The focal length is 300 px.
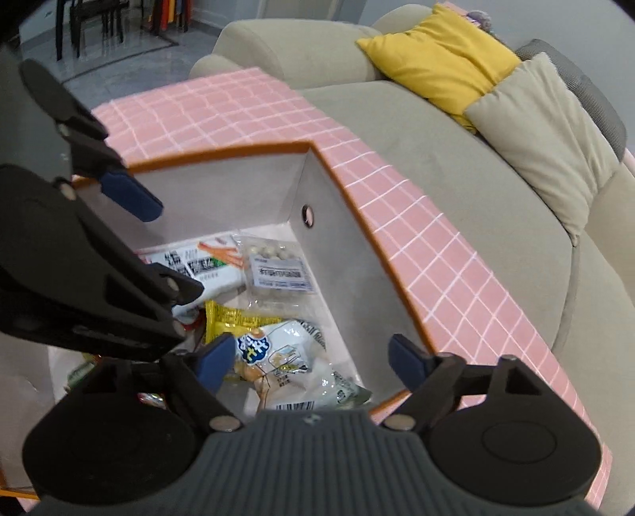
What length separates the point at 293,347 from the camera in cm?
19.7

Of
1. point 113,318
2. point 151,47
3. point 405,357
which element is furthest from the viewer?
point 151,47

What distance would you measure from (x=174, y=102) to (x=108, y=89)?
4.110 feet

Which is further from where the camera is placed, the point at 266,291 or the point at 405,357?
the point at 266,291

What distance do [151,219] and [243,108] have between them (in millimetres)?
365

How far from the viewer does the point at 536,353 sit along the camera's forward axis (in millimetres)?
327

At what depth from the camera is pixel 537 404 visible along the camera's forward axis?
5.3 cm

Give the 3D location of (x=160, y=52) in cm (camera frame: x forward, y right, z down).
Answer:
(136.6, -101.6, -142.7)

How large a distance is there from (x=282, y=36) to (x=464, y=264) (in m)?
0.65

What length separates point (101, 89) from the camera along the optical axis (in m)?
1.05

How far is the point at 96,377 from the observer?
68mm

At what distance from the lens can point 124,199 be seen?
140mm

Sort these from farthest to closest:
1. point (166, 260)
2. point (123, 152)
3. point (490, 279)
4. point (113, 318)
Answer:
1. point (490, 279)
2. point (123, 152)
3. point (166, 260)
4. point (113, 318)

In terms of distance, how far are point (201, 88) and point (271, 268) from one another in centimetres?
41.2

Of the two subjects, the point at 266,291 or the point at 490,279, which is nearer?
the point at 266,291

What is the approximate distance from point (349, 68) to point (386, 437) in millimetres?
814

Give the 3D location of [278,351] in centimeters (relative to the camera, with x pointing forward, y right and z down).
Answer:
(19.5, -2.5, 5.6)

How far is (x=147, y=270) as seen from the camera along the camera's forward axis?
9.3cm

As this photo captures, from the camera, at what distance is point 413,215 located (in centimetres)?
39.6

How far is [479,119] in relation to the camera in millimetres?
581

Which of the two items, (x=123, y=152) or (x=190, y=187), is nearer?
(x=190, y=187)

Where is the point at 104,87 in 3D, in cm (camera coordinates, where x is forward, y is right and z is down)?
(107.0, -113.8, -97.9)

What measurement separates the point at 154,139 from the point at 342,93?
1.381ft
